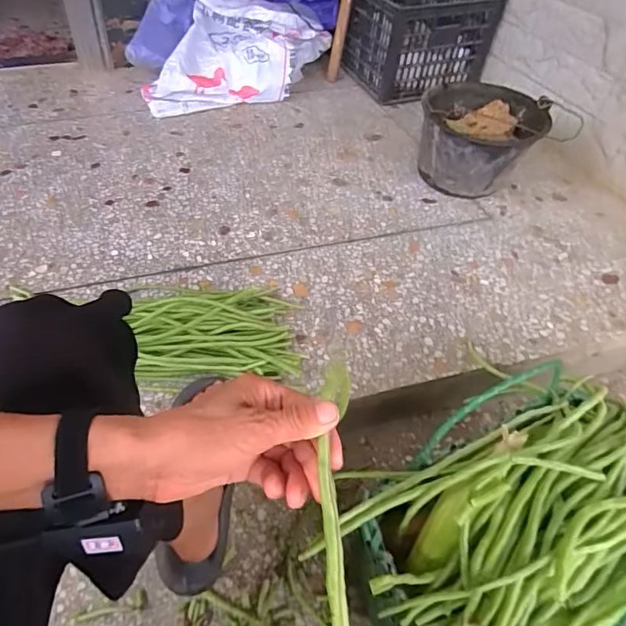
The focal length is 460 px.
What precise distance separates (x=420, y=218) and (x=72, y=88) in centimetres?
111.3

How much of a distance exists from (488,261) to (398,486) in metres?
0.576

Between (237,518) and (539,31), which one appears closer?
(237,518)

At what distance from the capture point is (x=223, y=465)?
28.5 centimetres

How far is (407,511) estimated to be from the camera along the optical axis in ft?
1.969

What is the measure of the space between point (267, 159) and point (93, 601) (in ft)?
3.160

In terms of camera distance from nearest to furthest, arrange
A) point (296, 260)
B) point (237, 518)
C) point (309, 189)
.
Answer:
point (237, 518) < point (296, 260) < point (309, 189)

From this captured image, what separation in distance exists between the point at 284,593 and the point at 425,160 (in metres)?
0.894

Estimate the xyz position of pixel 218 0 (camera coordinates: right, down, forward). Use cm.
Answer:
(-27.9, -94.4, 124.5)

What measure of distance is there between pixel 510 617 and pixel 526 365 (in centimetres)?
44.2

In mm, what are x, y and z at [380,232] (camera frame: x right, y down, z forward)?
(141, -185, 1038)

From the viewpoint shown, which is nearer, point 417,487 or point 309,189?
point 417,487

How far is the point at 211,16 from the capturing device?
4.231ft

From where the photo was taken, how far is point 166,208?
1.011 metres

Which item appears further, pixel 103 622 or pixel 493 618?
pixel 103 622

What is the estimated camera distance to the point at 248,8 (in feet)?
4.173

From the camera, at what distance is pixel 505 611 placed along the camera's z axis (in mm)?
506

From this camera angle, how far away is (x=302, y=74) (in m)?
1.427

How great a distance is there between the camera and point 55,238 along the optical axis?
2.970ft

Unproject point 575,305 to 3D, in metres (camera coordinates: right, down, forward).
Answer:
(0.472, -0.027, 0.950)

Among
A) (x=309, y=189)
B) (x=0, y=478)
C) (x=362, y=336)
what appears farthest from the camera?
(x=309, y=189)

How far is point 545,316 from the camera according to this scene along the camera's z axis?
932mm

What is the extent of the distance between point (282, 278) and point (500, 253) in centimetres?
46.0
